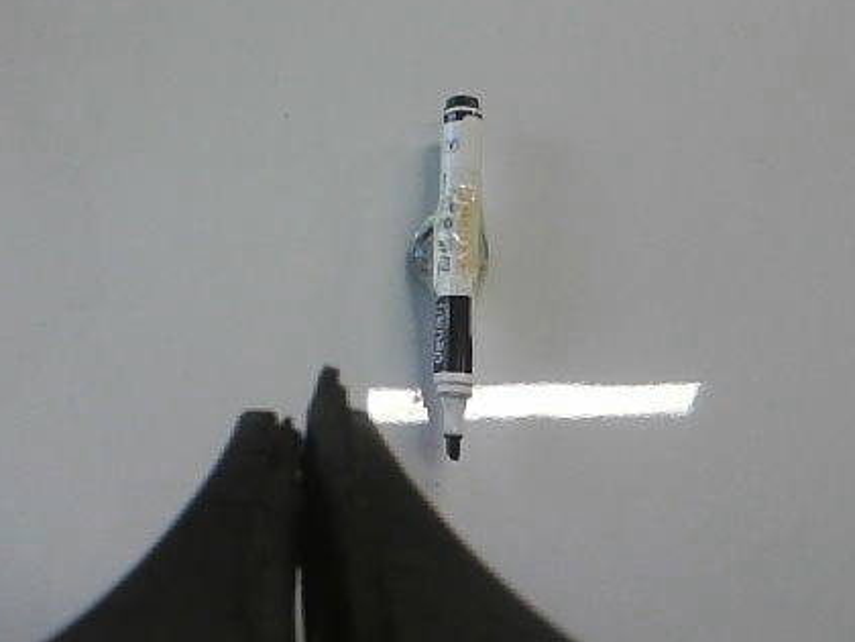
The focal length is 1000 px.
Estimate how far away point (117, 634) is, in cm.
7.2
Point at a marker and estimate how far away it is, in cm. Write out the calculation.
Location: (459, 223)
Opposite edges: (457, 96), (457, 457)
Span in the image = 457 - 96 = 361 px
Actual span: about 13.4 cm
Distance = focal length * actual span / span in the image = 1000 * 13.4 / 361 = 37.1 cm
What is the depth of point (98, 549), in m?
0.36
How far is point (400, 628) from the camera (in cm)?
7.3
